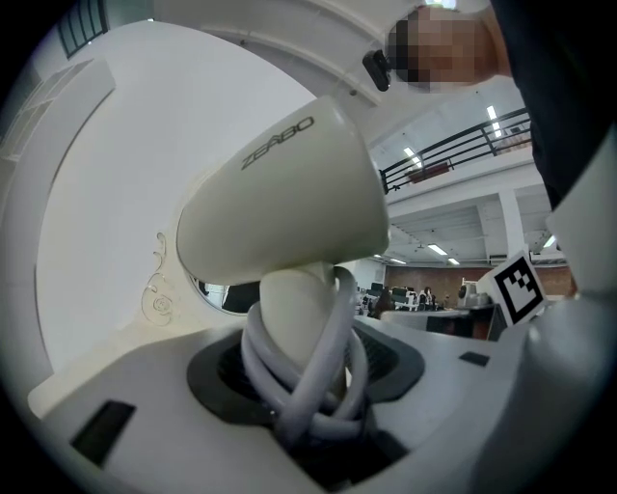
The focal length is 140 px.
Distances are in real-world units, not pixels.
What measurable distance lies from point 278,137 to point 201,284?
20.63 inches

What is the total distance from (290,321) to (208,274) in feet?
0.248

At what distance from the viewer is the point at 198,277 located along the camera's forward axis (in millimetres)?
103

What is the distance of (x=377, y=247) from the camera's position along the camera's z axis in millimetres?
79

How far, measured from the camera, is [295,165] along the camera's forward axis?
0.204 feet

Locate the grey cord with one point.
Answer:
(333,327)

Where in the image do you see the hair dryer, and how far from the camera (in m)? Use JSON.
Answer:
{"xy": [280, 203], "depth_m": 0.069}

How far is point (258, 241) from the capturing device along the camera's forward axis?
0.262ft

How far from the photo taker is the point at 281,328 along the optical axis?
0.076m

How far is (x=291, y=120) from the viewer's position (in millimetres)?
64

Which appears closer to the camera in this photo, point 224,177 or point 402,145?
point 224,177

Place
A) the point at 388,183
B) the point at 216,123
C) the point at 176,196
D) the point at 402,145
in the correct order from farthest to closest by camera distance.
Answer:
the point at 402,145, the point at 388,183, the point at 216,123, the point at 176,196

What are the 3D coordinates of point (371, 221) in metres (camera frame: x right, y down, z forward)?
(0.031, -0.012, 0.067)

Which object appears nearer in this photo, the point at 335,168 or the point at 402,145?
the point at 335,168

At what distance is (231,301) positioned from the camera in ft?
1.499

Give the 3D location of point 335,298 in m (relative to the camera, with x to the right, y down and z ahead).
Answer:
(0.015, 0.030, 0.080)

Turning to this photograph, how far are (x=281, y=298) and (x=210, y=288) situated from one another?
0.488 metres

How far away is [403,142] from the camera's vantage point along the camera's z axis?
332.8 cm
